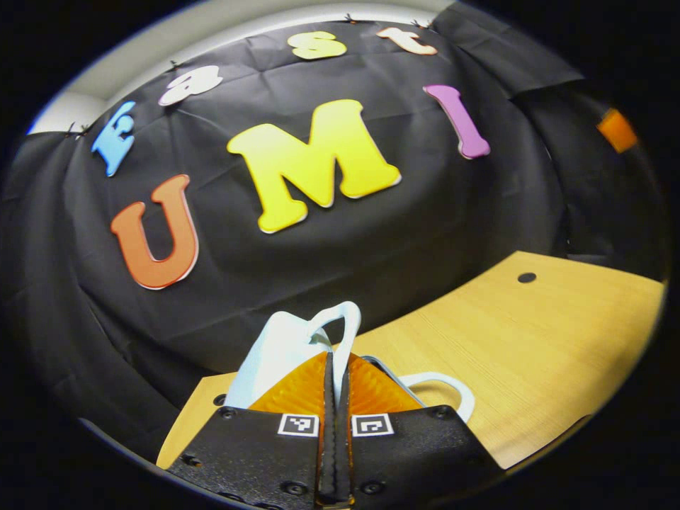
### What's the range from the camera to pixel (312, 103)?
52.1 cm

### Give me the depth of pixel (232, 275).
55.5 cm

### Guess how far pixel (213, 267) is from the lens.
54.4 cm

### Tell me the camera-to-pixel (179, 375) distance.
53.9 cm

